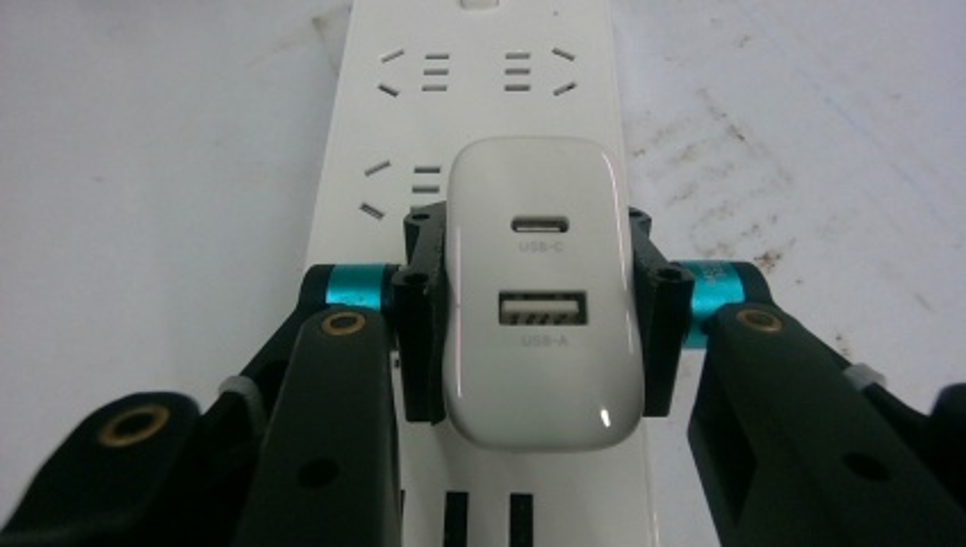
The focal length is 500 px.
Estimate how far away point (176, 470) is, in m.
0.051
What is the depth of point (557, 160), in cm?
9.5
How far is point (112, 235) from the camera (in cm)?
17.0
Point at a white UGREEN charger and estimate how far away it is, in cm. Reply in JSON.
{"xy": [541, 365], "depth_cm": 8.3}
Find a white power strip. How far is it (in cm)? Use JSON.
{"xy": [461, 76], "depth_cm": 15.2}
